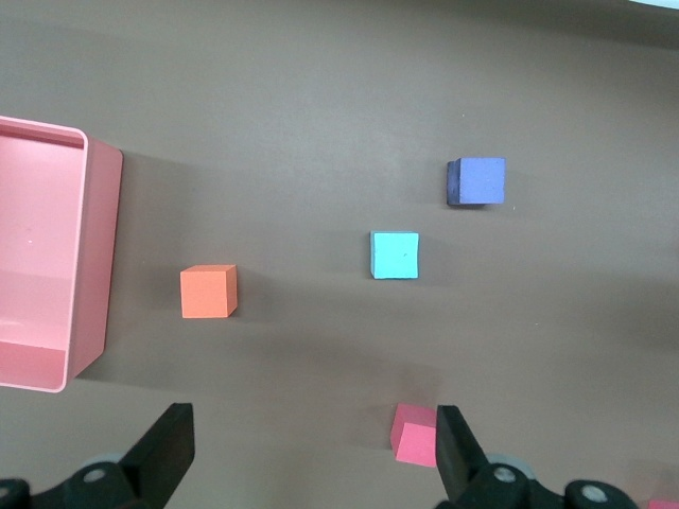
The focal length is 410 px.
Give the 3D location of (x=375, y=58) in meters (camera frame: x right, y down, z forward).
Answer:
(0.044, -0.277, 0.565)

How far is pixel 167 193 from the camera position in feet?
1.90

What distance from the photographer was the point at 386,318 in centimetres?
61.1

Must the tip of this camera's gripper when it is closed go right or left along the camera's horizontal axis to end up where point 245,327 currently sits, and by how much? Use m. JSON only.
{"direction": "left", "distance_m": 0.133}

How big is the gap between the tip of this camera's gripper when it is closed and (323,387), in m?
0.48

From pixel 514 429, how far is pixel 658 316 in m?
0.28

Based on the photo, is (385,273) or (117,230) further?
(117,230)

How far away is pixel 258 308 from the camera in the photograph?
1.980 feet

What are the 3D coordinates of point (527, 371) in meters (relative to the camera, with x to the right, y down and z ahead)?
(0.284, 0.173, 0.627)

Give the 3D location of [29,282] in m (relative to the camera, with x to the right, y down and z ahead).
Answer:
(-0.449, 0.034, 0.584)

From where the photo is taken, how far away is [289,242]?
0.59 metres

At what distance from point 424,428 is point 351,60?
51.9 cm

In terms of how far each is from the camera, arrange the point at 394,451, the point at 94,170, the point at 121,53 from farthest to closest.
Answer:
the point at 394,451, the point at 121,53, the point at 94,170

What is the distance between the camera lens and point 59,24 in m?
0.55

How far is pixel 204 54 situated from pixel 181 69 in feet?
0.12

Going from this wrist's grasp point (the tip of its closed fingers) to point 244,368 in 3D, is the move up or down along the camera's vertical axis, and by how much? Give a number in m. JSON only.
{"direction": "down", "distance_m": 0.101}

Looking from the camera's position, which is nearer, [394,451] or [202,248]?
[202,248]

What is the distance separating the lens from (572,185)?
59.3 cm

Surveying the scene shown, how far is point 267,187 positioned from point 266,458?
414mm

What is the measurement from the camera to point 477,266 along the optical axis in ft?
1.98

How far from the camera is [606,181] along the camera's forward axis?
0.59 m

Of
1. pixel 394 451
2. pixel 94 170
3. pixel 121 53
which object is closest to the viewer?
pixel 94 170

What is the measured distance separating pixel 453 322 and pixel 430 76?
13.97 inches

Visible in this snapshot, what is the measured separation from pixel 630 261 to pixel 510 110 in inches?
11.39

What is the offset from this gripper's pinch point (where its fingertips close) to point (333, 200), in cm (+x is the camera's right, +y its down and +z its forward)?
(-0.3, -14.5, 42.3)

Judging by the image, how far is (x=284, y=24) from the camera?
21.90 inches

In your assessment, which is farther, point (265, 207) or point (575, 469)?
point (575, 469)
